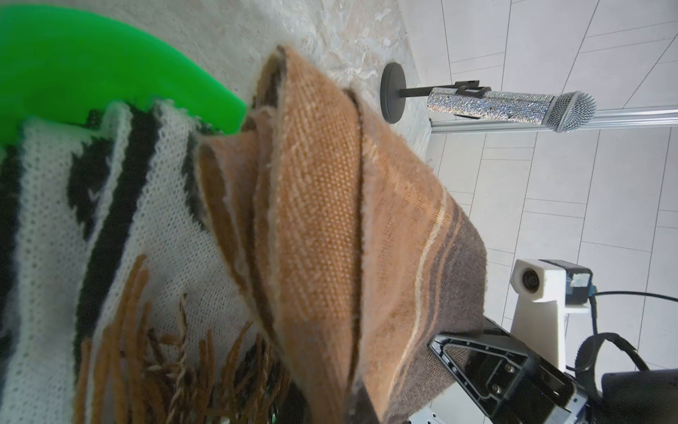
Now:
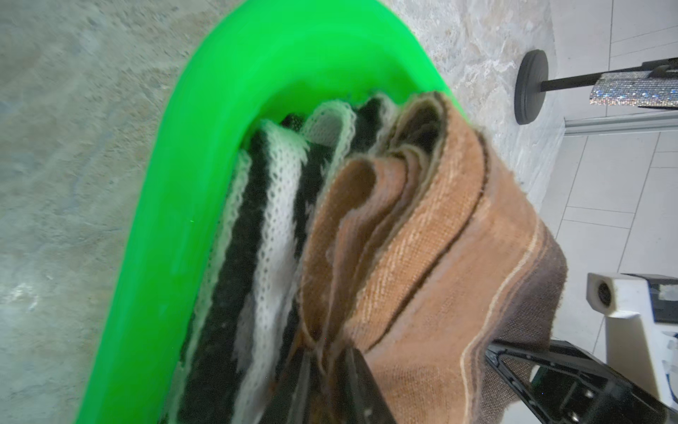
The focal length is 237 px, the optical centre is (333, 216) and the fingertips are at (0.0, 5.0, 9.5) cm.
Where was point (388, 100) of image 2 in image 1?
[167, 105]
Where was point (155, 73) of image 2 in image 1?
out of view
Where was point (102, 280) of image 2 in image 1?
out of view
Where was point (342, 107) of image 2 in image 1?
[120, 107]
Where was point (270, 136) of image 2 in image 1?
[26, 131]
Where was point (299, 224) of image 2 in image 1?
[83, 209]
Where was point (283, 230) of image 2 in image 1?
[54, 214]
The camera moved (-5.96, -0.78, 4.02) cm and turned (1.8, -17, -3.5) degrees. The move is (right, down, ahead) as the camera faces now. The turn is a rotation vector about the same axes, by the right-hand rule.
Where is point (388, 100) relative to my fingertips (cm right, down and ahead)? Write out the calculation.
In image 1: (167, 105)
Lens distortion: small
Without the rotation = (167, 105) rotated by (-1.8, 17, 3.5) degrees = (263, 122)
Shift in x = 263 − 388 = -125 px
Pixels from centre = 263 − 333 = -70 px
Depth = (focal length × move right − pixels from centre × move ahead) ÷ shift = (237 × (-5.96) − (-70) × 4.02) ÷ (-125) = (-1412.52 − (-281.4)) ÷ (-125) = -1131.12 ÷ (-125) = 9.0 cm
Right of the camera ≈ 2.1 cm
Down from the camera ≈ -4.2 cm
Offset = (right, down, depth) − fingertips = (2.1, -4.2, 9.0) − (0.0, 5.0, 9.5) = (2.1, -9.2, -0.5) cm
If I closed now, would that point be between the fingertips? no
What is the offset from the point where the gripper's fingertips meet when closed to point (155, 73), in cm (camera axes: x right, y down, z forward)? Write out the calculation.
In image 1: out of view, so can't triangulate
Depth ≈ 11.7 cm
Right of the camera ≈ -8.8 cm
Down from the camera ≈ -6.6 cm
Offset = (right, down, depth) − fingertips = (-8.8, -6.6, 11.7) − (0.0, 5.0, 9.5) = (-8.8, -11.6, 2.2) cm
If I closed now, would that point be between the fingertips? no
